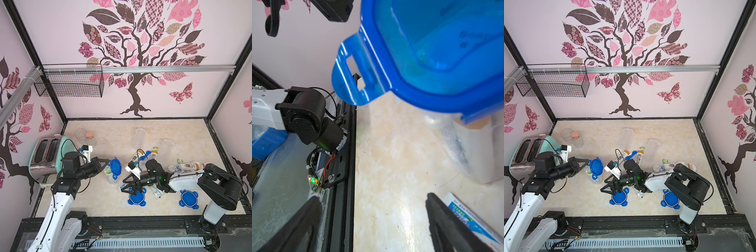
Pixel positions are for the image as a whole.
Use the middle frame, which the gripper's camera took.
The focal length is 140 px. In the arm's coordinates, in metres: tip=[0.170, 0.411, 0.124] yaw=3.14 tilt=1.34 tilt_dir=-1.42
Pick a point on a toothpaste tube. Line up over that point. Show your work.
Toothpaste tube: pixel (481, 224)
Spot straight below the gripper: (429, 237)
Error right in the picture ~ 0.053 m
Error up in the picture ~ 0.002 m
Picture right, in the arm's axes = (cos(yaw), sin(yaw)) = (cos(3.14), sin(3.14)) = (-1.000, 0.002)
Picture up, in the arm's axes = (-sin(yaw), cos(yaw)) = (-0.002, -1.000)
Move = error right * picture right + error up * picture up = 0.053 * (-1.000, 0.002) + 0.002 * (-0.002, -1.000) = (-0.053, -0.002) m
New position = tip + move = (0.170, 0.411) + (-0.053, -0.002) = (0.117, 0.409) m
Distance to move = sqrt((-0.053)**2 + (-0.002)**2) = 0.053 m
Already lined up (within 0.02 m)? 0.053 >= 0.02, so no
